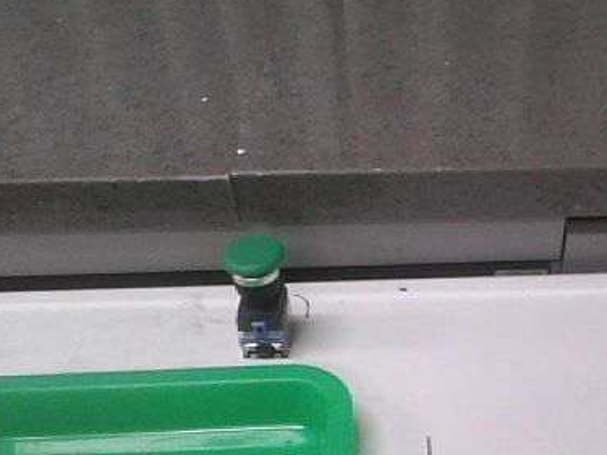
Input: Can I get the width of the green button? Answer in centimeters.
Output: Approximately 3.6 centimetres
